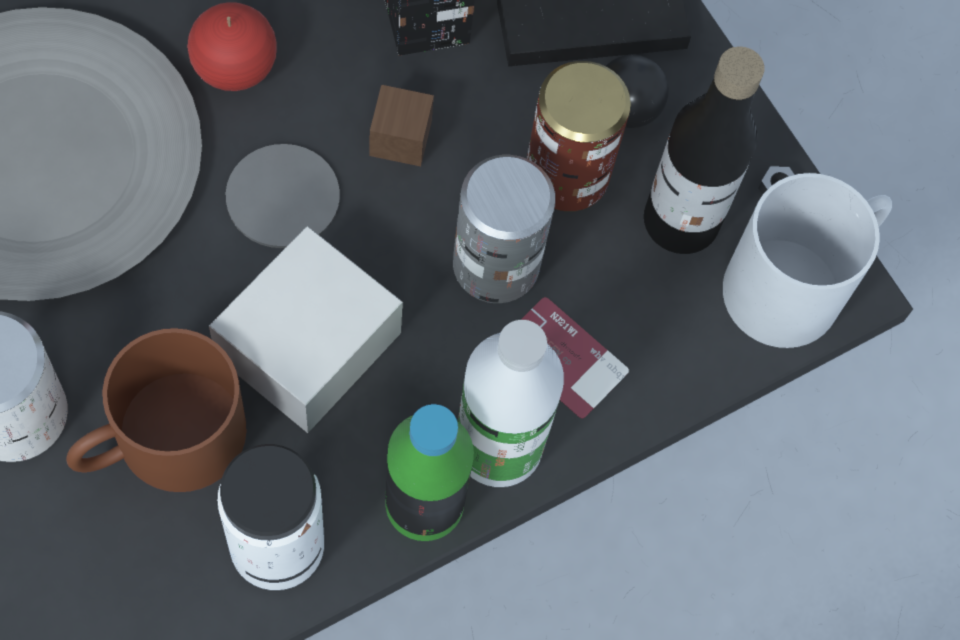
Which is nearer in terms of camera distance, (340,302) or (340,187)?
(340,302)

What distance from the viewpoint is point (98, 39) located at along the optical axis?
4.526 ft

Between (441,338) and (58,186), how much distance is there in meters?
0.313

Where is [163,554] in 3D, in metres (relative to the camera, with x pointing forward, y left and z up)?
(1.242, 0.222, -0.165)

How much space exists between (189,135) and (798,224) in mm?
467

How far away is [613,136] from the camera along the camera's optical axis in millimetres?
1261

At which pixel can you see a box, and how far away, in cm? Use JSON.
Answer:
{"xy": [307, 328], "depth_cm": 124.7}

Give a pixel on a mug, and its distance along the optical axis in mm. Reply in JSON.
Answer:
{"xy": [807, 249], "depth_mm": 1360}

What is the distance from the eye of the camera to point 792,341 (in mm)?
1320

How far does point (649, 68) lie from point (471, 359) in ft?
1.063

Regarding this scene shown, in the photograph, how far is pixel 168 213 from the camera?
4.349ft

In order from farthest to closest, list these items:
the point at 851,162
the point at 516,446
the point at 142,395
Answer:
the point at 851,162, the point at 142,395, the point at 516,446

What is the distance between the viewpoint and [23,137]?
1.353 metres

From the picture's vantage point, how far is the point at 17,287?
4.251 ft

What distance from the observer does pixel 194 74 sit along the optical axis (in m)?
1.388

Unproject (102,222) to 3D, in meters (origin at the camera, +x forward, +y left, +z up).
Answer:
(1.329, 0.284, 0.073)

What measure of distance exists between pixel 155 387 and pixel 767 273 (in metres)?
0.447

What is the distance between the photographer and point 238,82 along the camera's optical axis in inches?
53.10

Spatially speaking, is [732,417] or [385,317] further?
[732,417]
